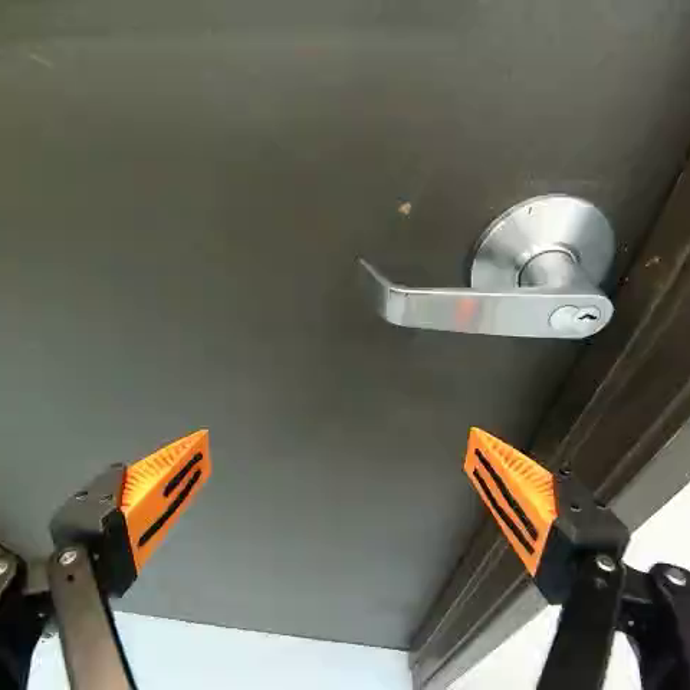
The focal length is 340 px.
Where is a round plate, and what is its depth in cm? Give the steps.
Location: (555, 222)
Endpoints: (477, 246), (613, 236)
Span in the image = √((613 - 477)² + (246 - 236)²) = 136 px
True span ≈ 8.2 cm
Depth = focal length · true span / span in the image = 340 · 8.2 / 136 = 20.5 cm
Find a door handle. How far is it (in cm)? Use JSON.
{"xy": [542, 258], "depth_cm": 21.3}
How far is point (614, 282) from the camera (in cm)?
22.8
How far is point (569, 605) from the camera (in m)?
0.091
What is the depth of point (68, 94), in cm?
20.0
